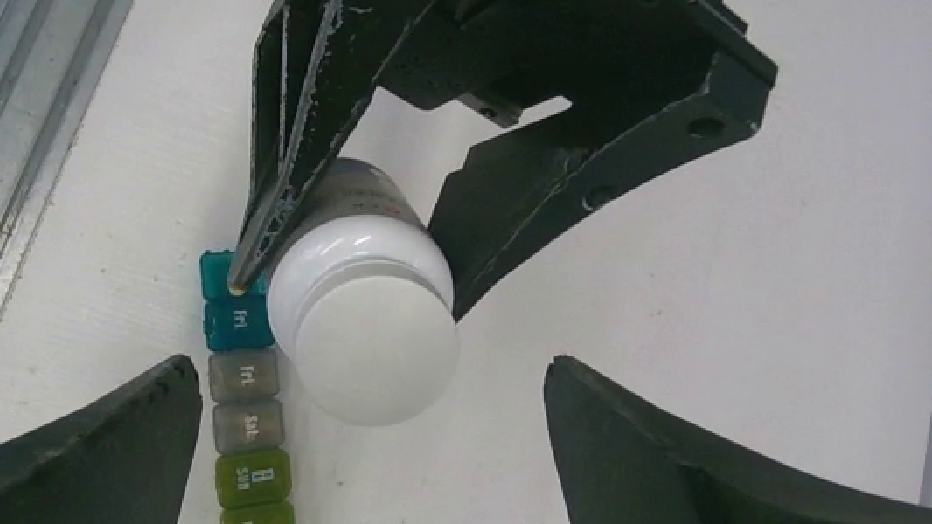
whats the distance to the containers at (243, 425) from the gripper fingers
Give it in cm. Just the number.
24.9
